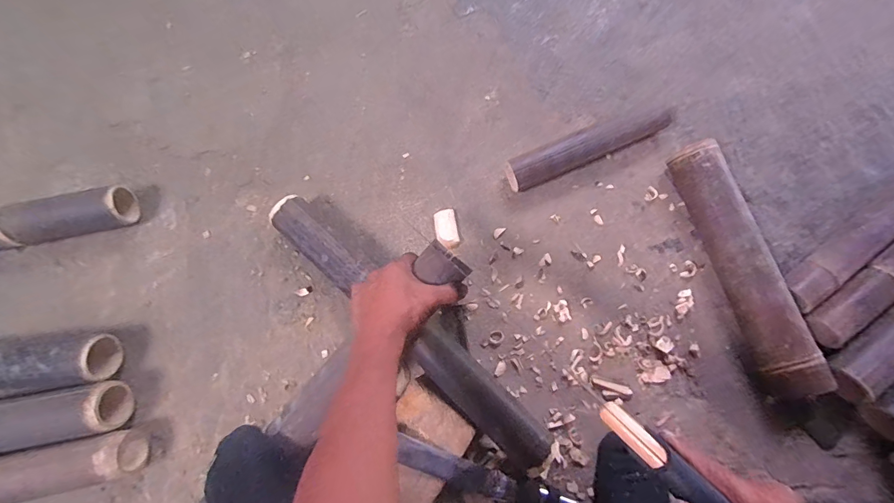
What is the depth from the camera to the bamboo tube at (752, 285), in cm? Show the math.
Opposite edges: (683, 148), (806, 397)
Real span across the line of sight ~ 41.7 cm
Span in the image = sqrt((806 - 683)**2 + (397 - 148)**2) = 278 px
Focal length ~ 390 px
Distance from the camera = focal length * real span / span in the image = 390 * 41.7 / 278 = 58.5 cm
